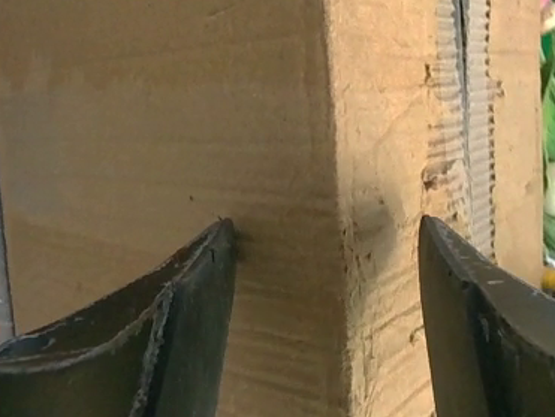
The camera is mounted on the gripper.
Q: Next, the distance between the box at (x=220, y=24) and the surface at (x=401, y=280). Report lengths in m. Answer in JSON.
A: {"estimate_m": 0.086}
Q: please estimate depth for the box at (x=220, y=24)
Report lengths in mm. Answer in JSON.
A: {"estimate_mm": 149}
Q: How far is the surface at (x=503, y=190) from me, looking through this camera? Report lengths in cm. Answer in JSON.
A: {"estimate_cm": 22.8}
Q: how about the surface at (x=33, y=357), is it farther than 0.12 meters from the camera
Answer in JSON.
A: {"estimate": false}
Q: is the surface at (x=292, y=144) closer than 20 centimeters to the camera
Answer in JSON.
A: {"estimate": true}
